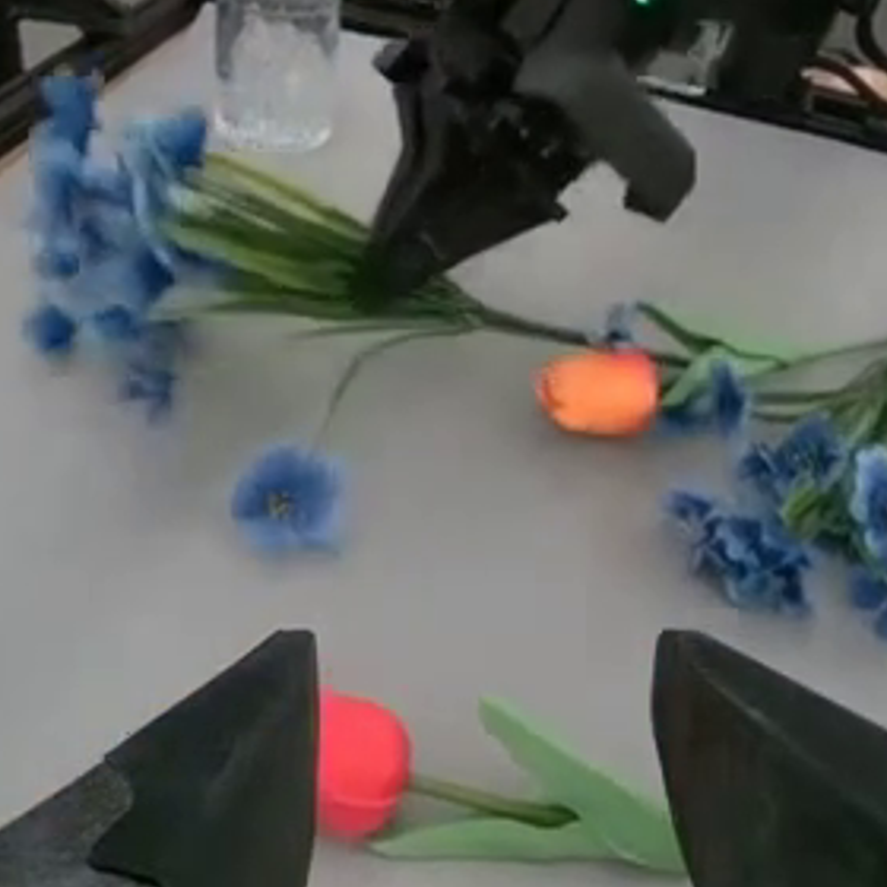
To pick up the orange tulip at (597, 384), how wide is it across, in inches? around 1.2 inches
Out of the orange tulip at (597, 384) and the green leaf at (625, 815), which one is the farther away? the orange tulip
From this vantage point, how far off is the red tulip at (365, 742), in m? around 0.265 metres
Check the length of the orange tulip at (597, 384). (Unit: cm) around 4.5 centimetres
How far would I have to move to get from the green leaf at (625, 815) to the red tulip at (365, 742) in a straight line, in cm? around 7.1 centimetres
